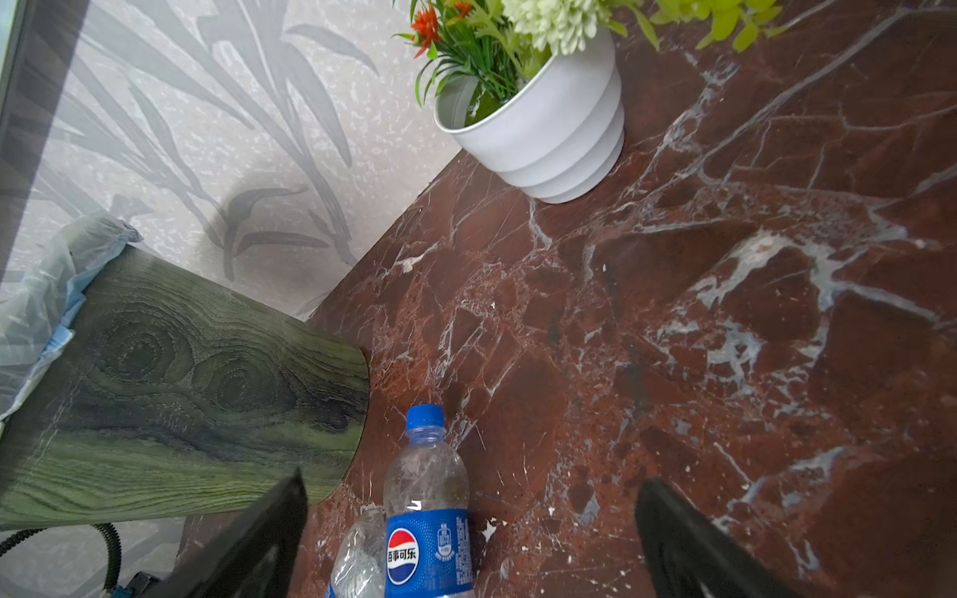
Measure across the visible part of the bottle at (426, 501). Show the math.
Actual span ~ 5.7 cm
Endpoints: (384, 502), (467, 501)
Apparent span = sqrt((467 - 384)**2 + (502 - 501)**2) = 83 px
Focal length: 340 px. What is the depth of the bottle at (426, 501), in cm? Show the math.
Depth = focal length * actual span / apparent span = 340 * 5.7 / 83 = 23.3 cm
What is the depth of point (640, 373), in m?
0.209
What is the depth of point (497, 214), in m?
0.355
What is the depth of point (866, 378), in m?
0.148
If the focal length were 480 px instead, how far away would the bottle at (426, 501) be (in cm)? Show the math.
Depth = focal length * actual span / apparent span = 480 * 5.7 / 83 = 33.0 cm
